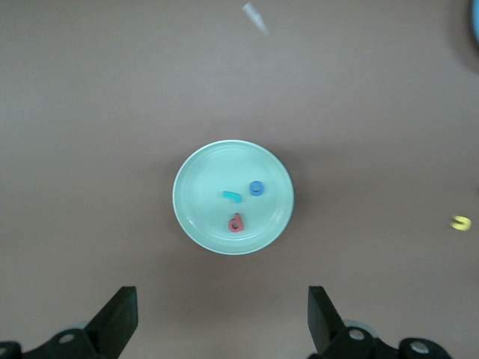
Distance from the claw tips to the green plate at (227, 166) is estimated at 334 mm.
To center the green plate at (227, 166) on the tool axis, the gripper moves 15 mm to the left and 61 mm up.
